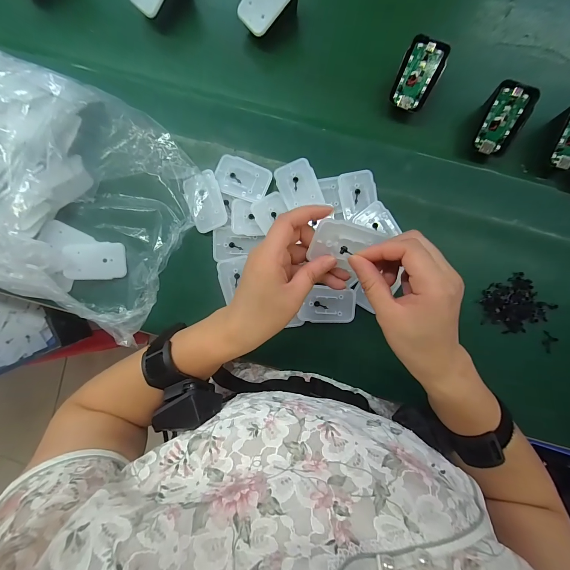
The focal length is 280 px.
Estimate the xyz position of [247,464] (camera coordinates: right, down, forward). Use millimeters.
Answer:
(-25, 119, 189)

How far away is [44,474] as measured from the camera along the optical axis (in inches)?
7.75

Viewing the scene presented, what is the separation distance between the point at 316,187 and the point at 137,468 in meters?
0.31

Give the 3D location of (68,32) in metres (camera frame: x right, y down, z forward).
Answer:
(-0.269, -0.314, 0.353)

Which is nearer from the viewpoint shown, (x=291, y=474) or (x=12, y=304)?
(x=291, y=474)

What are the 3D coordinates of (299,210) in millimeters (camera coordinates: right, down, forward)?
(12, -61, 233)

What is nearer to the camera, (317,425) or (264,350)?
(317,425)

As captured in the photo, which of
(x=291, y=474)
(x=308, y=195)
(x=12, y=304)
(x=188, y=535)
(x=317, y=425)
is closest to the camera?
(x=188, y=535)

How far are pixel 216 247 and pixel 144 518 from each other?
0.26 meters

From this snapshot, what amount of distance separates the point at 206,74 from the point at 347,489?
1.469ft

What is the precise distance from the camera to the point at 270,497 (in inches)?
6.45

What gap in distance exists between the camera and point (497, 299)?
1.117 ft

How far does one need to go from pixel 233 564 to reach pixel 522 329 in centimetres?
38.3

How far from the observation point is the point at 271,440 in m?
0.20

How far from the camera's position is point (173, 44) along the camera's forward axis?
354 mm

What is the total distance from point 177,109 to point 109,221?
16.0cm

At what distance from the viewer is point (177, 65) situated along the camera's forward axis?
0.35m

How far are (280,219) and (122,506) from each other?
210 mm

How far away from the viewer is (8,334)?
59.5cm

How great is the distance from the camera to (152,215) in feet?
1.12

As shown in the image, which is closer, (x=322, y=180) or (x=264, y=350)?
(x=322, y=180)

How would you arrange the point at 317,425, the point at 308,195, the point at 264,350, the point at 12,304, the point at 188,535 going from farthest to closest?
the point at 12,304, the point at 264,350, the point at 308,195, the point at 317,425, the point at 188,535

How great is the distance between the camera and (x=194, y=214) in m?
0.34
